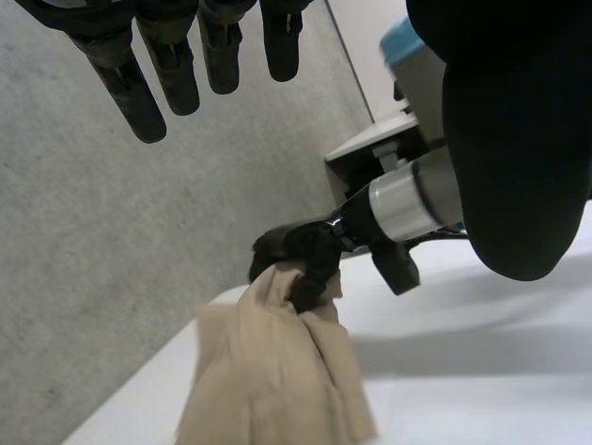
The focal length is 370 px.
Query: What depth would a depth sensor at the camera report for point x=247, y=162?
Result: Approx. 123.9 centimetres.
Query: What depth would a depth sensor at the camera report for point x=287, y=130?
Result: Approx. 154.0 centimetres.
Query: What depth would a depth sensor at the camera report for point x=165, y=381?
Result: Approx. 62.3 centimetres.
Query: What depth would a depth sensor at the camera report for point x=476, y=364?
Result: Approx. 36.4 centimetres.
